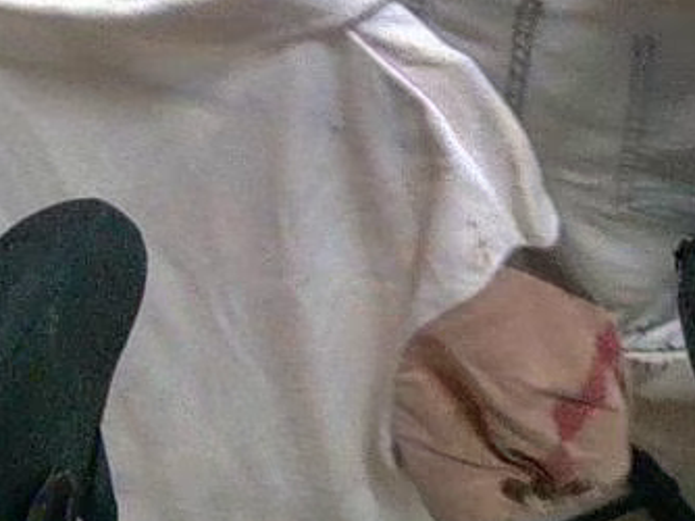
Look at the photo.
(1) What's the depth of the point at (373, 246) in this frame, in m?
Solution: 0.295 m
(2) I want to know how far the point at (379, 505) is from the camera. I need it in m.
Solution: 0.406 m
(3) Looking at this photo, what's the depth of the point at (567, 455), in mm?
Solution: 320 mm
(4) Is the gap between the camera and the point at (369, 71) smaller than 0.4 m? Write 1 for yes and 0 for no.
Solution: 1
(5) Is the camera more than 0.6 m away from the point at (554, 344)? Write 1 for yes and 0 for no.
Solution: 0
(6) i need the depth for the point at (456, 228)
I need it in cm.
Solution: 26.6 cm
